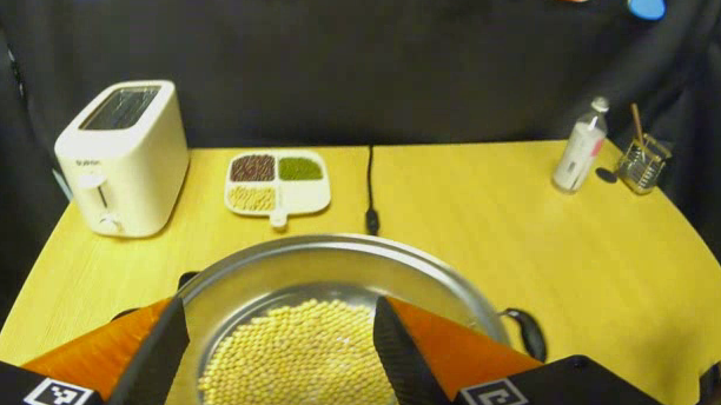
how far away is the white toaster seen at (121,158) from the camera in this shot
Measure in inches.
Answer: 13.8 in.
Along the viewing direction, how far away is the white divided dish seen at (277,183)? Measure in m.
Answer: 0.519 m.
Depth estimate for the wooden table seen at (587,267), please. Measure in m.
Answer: 0.463 m.
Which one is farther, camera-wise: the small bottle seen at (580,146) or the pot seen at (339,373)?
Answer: The small bottle.
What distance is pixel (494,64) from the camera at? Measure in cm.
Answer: 60.3 cm.
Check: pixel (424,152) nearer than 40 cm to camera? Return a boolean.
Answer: False
